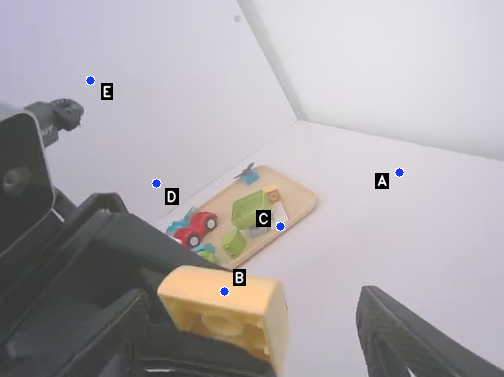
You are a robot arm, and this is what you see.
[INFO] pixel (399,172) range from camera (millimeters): 473
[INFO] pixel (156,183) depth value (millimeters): 790
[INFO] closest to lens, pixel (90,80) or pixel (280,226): pixel (280,226)
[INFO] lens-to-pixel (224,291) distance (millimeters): 86
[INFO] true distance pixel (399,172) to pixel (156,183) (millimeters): 566
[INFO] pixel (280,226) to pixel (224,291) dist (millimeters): 419
